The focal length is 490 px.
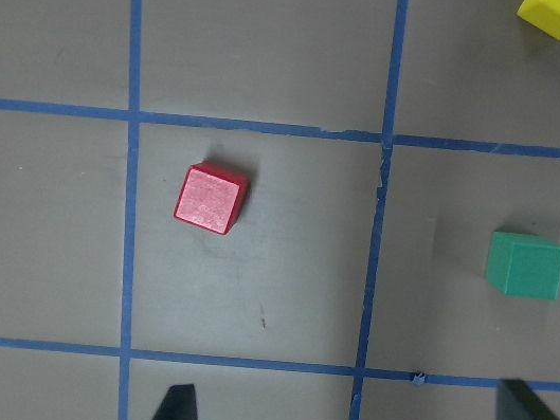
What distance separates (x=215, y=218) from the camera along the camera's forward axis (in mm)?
429

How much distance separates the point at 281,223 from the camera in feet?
1.565

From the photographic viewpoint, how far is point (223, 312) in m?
0.494

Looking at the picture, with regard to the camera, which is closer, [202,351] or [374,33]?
[374,33]

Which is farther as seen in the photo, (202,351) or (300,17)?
(202,351)

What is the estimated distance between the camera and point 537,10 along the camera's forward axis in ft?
1.312

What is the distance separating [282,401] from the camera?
506mm

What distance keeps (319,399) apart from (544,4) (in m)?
0.418

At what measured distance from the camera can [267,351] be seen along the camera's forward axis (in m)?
0.499

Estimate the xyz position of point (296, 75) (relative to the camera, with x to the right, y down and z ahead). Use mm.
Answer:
(16, -124, 454)

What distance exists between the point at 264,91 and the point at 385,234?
17.9cm

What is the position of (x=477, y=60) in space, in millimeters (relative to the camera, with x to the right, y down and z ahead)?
(182, -137, 444)

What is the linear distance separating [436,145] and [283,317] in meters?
0.225

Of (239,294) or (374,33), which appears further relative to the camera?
(239,294)

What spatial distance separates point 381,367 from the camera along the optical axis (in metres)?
0.496

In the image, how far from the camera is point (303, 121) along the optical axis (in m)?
0.460

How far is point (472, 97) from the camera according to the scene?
450mm

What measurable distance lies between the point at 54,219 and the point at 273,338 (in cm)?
24.3

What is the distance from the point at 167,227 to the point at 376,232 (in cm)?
20.3

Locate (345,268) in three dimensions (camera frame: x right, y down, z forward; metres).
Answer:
(0.065, 0.058, 0.481)

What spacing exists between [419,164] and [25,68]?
376mm
